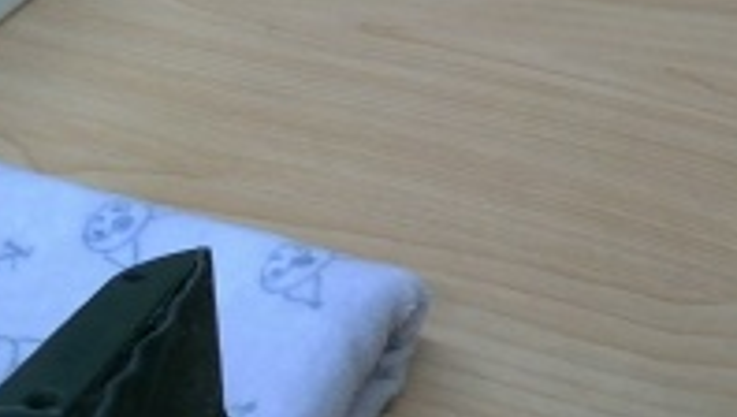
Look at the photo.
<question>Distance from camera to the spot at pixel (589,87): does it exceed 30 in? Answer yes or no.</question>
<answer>no</answer>
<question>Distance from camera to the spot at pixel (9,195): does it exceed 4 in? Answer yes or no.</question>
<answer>yes</answer>
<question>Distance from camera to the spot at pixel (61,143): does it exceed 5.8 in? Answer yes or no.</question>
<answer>yes</answer>
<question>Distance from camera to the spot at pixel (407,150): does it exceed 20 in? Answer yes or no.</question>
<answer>no</answer>
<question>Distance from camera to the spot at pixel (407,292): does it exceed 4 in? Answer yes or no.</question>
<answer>yes</answer>
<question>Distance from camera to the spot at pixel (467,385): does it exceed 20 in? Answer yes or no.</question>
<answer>no</answer>
